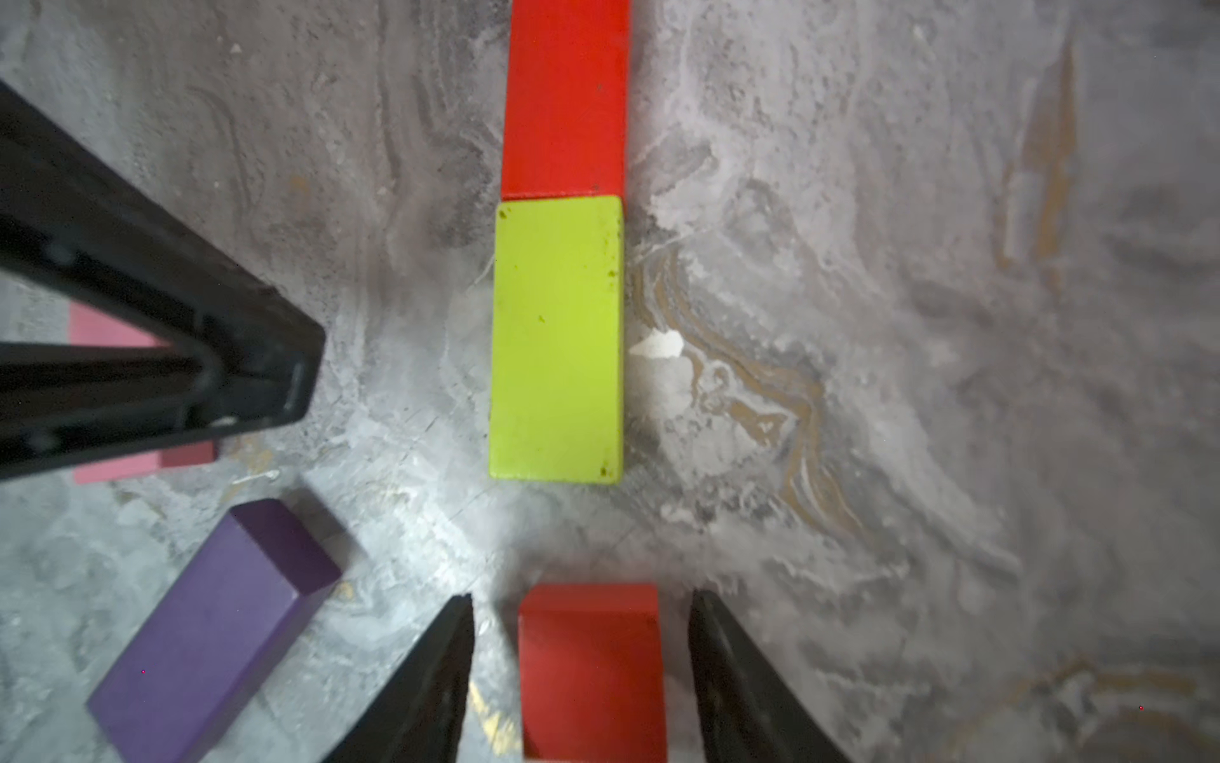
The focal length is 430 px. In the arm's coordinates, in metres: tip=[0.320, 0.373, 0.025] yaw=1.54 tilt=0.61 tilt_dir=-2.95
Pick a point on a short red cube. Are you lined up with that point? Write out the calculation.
Short red cube: pixel (590, 666)
Spot straight below the gripper: (589, 619)
Offset right in the picture: about 0.001 m
Offset up in the picture: about -0.006 m
Picture right, in the arm's axes = (cos(yaw), sin(yaw)) = (cos(1.54), sin(1.54)) = (0.031, 1.000)
Picture up, in the arm's axes = (-sin(yaw), cos(yaw)) = (-1.000, 0.031)
Move = offset right * picture right + offset up * picture up = 0.001 * (0.031, 1.000) + (-0.006) * (-1.000, 0.031) = (0.006, 0.001) m
New position = tip + move = (0.320, 0.373) + (0.006, 0.001) = (0.326, 0.374) m
Distance to move = sqrt(0.006^2 + 0.001^2) = 0.006 m
Lined up (within 0.02 m)? 0.006 < 0.02, so yes
